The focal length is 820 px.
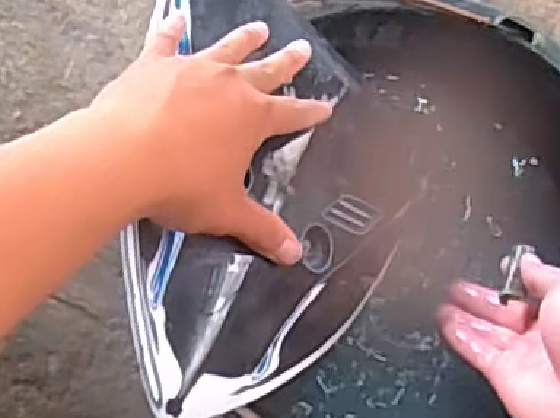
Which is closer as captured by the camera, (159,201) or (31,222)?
(31,222)

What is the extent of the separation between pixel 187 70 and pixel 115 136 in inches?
3.60

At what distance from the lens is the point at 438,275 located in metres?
0.58

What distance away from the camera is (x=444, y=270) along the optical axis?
0.58m

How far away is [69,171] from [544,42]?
367 millimetres

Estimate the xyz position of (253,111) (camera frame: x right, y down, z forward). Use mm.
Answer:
(-14, -51, 425)

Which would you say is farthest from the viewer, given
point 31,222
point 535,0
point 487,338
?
point 535,0

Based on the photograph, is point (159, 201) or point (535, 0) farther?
point (535, 0)

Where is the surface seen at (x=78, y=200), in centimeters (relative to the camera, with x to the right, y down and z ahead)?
(-7.8, -0.4, 31.3)

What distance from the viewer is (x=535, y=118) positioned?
23.07 inches

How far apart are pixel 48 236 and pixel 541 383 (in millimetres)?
269

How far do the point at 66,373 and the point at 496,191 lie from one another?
393mm

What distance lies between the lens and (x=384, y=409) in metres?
0.54

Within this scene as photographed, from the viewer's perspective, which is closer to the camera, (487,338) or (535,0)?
(487,338)

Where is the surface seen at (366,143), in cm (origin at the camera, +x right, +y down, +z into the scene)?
(6.2, -4.8, 58.9)

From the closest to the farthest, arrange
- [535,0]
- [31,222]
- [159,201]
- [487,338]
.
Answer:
[31,222]
[159,201]
[487,338]
[535,0]

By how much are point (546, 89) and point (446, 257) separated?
0.14 meters

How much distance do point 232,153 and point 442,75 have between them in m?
0.24

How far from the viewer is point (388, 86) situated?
1.922 feet

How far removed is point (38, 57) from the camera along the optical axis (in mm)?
824

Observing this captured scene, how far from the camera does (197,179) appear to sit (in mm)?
394

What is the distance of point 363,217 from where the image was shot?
0.54 m

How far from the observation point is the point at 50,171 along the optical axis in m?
0.31
